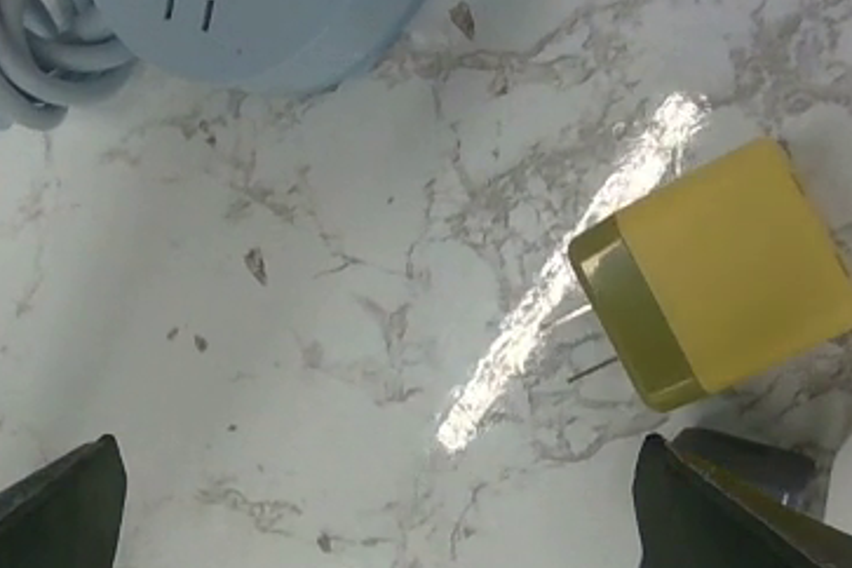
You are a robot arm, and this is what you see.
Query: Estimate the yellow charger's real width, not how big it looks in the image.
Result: around 4.5 cm
